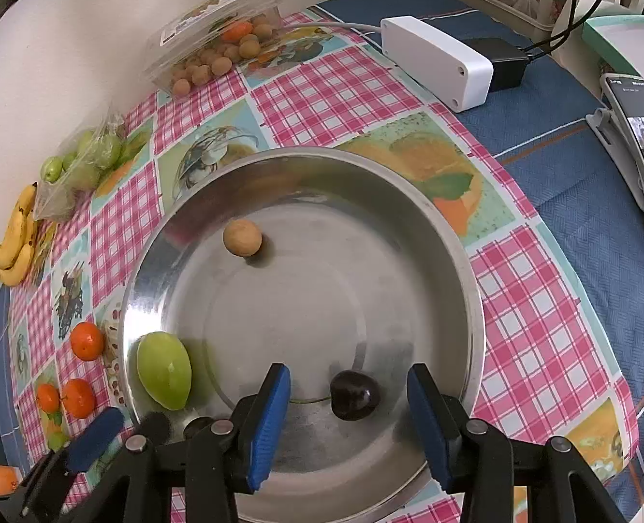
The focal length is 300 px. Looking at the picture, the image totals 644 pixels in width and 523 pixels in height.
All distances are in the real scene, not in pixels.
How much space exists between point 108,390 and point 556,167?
419 millimetres

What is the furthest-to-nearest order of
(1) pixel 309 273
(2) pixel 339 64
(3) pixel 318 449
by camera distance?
(2) pixel 339 64 → (1) pixel 309 273 → (3) pixel 318 449

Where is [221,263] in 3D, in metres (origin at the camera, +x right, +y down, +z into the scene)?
(-0.072, 0.000, 0.203)

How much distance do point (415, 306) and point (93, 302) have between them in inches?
12.01

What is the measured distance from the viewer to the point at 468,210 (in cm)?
16.8

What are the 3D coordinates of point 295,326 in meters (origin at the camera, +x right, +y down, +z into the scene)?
(-0.016, 0.038, 0.175)

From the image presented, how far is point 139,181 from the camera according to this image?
0.889 feet

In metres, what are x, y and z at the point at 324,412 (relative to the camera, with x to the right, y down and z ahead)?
(0.000, 0.085, 0.153)

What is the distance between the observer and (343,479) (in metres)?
0.130

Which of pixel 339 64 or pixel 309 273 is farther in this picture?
pixel 339 64

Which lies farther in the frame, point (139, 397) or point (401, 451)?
point (139, 397)

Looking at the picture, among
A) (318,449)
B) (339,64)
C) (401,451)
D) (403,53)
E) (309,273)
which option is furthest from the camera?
(339,64)

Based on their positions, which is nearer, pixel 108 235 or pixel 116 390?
pixel 116 390

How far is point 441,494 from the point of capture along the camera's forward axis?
4.55 inches

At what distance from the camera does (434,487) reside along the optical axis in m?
0.119

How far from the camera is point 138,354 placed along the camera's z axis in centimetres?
16.5

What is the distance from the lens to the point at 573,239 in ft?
0.468

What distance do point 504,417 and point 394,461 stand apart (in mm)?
66

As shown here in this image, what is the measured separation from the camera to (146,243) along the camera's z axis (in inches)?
7.55

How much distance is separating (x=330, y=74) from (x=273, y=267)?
0.637 feet

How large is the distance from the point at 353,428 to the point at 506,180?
0.185 meters

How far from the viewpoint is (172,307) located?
0.657 feet

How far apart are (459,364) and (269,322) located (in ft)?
0.375
